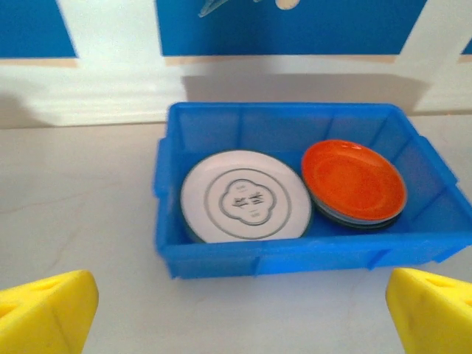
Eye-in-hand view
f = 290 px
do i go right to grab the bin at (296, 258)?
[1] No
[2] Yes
2
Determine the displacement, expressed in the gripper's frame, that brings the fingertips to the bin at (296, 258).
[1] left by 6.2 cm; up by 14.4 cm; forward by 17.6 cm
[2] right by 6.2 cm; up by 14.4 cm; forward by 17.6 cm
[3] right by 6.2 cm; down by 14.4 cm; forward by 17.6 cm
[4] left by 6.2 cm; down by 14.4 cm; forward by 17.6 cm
3
